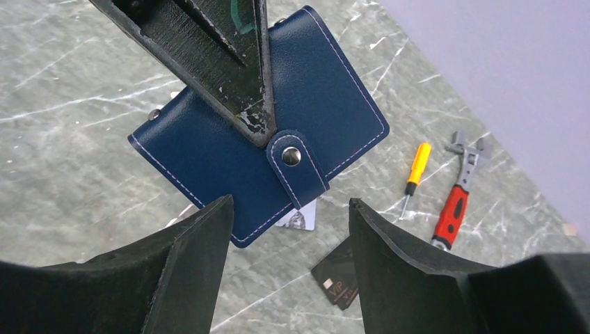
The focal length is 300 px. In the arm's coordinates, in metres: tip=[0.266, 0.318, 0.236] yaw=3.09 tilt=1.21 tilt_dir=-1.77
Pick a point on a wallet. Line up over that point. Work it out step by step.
Wallet: pixel (332, 125)
Going straight down, the gripper lands at: (285, 205)
Error right in the image ≈ 0.018 m
Error up in the image ≈ 0.039 m
Image right, in the arm's axes = (cos(yaw), sin(yaw)) = (cos(3.09), sin(3.09)) = (-0.999, 0.052)
Image up, in the arm's axes = (-sin(yaw), cos(yaw)) = (-0.052, -0.999)
Move = error right · image right + error up · image up = 0.018 · (-0.999, 0.052) + 0.039 · (-0.052, -0.999) = (-0.020, -0.038) m
New position = tip + move = (0.266, 0.318) + (-0.020, -0.038) = (0.246, 0.280) m
Length of the move = √((-0.020)² + (-0.038)²) = 0.043 m
Lined up before moving (within 0.02 m)? 0.043 ≥ 0.02, so no
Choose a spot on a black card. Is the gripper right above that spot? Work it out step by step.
Black card: pixel (332, 271)
Going straight down, the gripper lands at: (285, 205)
Error right in the image ≈ 0.136 m
Error up in the image ≈ -0.040 m
Image right, in the arm's axes = (cos(yaw), sin(yaw)) = (cos(3.09), sin(3.09)) = (-0.999, 0.052)
Image up, in the arm's axes = (-sin(yaw), cos(yaw)) = (-0.052, -0.999)
Move = error right · image right + error up · image up = 0.136 · (-0.999, 0.052) + (-0.040) · (-0.052, -0.999) = (-0.134, 0.047) m
New position = tip + move = (0.266, 0.318) + (-0.134, 0.047) = (0.132, 0.365) m
Length of the move = √((-0.134)² + 0.047²) = 0.142 m
Lined up (within 0.02 m)? 0.142 ≥ 0.02, so no
